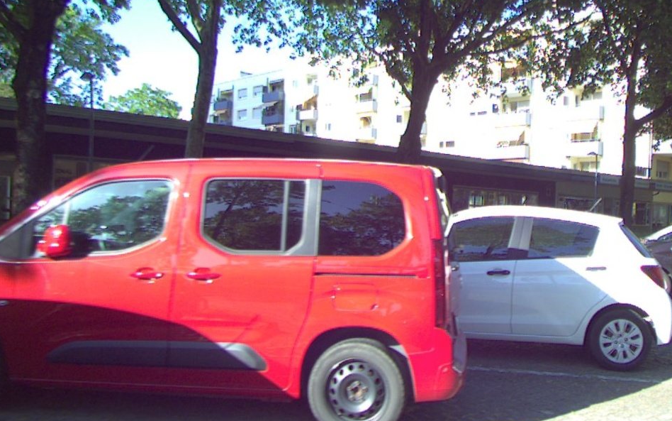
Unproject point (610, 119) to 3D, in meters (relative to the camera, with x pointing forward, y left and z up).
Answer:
(54.56, -21.93, 6.96)

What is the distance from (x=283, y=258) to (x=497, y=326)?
3.06 metres

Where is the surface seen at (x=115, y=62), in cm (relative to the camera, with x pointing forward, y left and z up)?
(4516, 1356, 882)

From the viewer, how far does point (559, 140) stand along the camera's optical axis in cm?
5825

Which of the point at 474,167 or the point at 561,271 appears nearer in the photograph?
the point at 561,271

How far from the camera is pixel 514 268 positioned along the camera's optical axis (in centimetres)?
679

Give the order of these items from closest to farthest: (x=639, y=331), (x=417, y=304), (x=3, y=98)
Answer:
(x=417, y=304) < (x=639, y=331) < (x=3, y=98)

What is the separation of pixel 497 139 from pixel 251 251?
59739mm

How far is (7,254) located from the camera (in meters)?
5.06

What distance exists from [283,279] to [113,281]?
1161mm

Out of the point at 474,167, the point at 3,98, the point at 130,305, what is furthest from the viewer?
the point at 3,98

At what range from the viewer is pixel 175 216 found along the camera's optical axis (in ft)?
15.8

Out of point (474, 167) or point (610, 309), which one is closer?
point (610, 309)

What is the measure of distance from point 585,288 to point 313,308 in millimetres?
3321

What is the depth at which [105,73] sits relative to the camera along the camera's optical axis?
45445 mm

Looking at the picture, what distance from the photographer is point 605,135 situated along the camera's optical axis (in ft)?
180

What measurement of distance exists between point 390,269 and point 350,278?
0.26 metres

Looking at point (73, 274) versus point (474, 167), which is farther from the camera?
point (474, 167)

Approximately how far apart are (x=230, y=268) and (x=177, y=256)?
0.38m

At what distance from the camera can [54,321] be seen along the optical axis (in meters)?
4.91

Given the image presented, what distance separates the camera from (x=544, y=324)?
22.3ft

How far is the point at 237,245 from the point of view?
15.5ft

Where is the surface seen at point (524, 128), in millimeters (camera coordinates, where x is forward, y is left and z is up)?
(62428, -16994, 7156)
